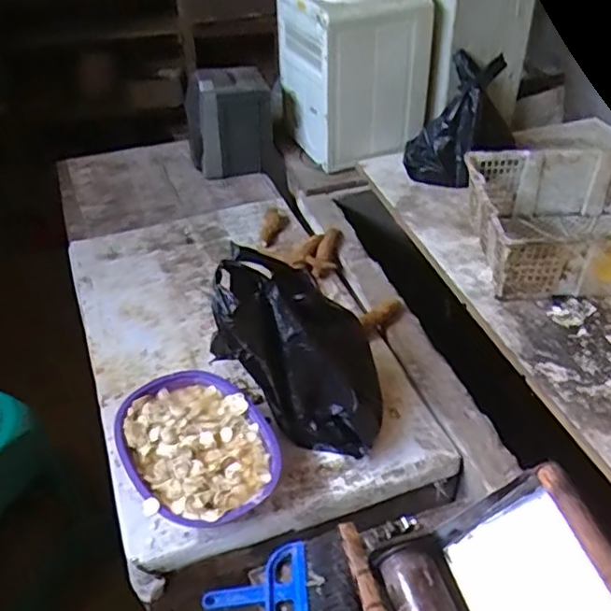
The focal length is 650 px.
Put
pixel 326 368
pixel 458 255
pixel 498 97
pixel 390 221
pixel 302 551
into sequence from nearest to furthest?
pixel 302 551 → pixel 326 368 → pixel 458 255 → pixel 390 221 → pixel 498 97

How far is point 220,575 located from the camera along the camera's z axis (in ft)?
3.337

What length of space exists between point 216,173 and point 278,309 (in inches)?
38.93

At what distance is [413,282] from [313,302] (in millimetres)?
428

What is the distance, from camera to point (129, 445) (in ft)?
3.415

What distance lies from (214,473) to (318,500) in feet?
0.557

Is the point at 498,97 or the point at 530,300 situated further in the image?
the point at 498,97

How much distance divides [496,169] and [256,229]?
0.614 meters

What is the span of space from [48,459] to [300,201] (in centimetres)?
90.8

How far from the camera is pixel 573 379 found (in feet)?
3.799

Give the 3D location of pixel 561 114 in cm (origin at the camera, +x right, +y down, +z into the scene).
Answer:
(84.4, -63.1, 213.8)

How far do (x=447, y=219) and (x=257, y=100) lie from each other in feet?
2.350

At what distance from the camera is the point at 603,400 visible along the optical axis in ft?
3.659

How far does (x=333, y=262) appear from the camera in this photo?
4.915 feet

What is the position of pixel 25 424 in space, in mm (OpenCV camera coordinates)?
(-539, 229, 1246)

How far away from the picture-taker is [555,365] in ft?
3.875

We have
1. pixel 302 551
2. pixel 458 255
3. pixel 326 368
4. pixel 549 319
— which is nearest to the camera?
pixel 302 551

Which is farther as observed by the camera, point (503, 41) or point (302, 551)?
point (503, 41)

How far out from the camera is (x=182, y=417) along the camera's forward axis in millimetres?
1080

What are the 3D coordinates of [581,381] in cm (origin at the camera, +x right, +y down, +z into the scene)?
(49.2, 13.6, 115.3)

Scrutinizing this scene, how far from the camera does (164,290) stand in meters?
1.509

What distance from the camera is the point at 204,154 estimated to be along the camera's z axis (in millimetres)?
1829

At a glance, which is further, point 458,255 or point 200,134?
point 200,134
